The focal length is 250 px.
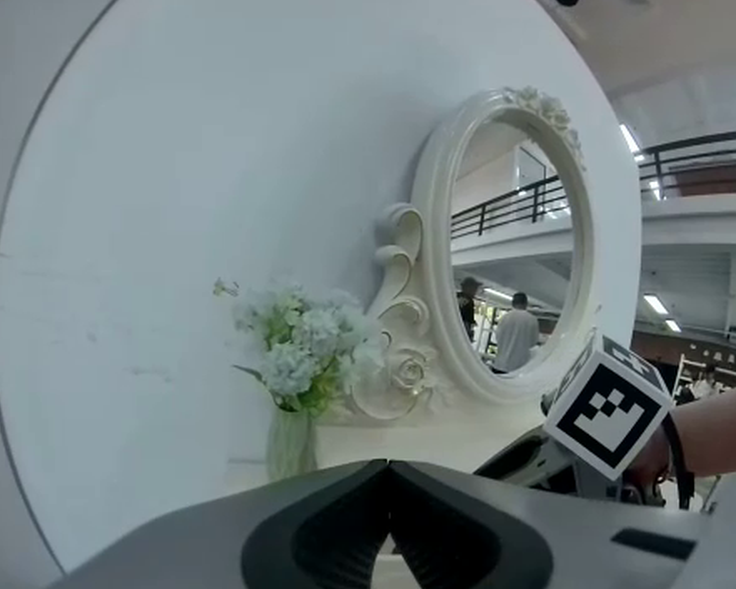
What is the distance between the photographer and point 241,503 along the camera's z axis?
0.197ft

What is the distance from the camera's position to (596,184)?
535 mm

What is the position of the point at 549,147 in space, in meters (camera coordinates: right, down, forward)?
(0.426, -0.375, 0.500)

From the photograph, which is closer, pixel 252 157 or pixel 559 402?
pixel 559 402

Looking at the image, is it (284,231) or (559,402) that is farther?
(284,231)

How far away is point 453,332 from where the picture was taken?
37.0 cm

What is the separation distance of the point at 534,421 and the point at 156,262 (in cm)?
77.2

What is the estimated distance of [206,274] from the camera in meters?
0.321

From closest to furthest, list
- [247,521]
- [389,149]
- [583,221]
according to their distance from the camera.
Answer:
[247,521], [389,149], [583,221]

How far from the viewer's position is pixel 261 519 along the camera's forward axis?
0.052m

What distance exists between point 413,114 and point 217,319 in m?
0.454

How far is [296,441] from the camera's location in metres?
0.273

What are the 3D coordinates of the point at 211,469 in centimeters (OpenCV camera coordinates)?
(-25.6, 26.4, 30.7)

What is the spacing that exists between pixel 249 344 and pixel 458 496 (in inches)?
13.41

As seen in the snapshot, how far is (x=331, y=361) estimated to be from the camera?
0.221 metres

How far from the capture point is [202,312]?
32.0cm

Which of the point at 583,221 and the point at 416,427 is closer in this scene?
the point at 416,427

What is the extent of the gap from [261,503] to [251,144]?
0.416m

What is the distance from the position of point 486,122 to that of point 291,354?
0.510 metres

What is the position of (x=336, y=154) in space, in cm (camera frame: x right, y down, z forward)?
(-4.9, -21.5, 37.2)

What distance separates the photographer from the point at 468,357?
1.249ft

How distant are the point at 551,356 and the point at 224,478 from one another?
708 millimetres

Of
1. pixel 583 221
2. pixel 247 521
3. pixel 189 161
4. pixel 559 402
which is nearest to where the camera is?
pixel 247 521
